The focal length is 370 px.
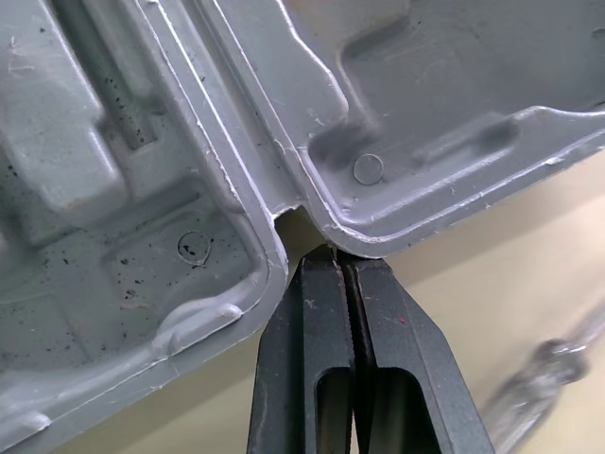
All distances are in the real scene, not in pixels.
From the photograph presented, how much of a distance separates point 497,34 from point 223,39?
72 mm

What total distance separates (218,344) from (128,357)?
0.79 inches

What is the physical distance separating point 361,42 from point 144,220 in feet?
0.235

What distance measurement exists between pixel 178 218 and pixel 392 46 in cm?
7.1

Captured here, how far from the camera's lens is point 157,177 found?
0.088 meters

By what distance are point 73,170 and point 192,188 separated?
2.5 centimetres

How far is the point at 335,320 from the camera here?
65 millimetres

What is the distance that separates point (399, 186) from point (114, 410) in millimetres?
80

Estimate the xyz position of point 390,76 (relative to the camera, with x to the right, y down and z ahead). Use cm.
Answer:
(2.3, -4.0, 9.7)

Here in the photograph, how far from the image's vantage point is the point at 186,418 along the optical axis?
0.298 ft

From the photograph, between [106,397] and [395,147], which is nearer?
[106,397]

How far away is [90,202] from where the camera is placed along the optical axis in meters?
0.082

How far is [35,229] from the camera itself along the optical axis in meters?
0.091

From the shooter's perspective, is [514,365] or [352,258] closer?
[352,258]

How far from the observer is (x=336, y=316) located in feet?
0.216

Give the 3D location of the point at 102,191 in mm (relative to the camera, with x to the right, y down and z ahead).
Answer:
(-45, -8, 82)

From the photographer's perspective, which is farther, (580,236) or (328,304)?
(580,236)

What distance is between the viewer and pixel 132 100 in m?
0.085

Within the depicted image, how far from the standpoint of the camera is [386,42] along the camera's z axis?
0.095 metres

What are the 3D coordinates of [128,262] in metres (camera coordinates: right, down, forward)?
(-0.046, 0.009, 0.096)

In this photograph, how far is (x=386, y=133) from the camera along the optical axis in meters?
0.097
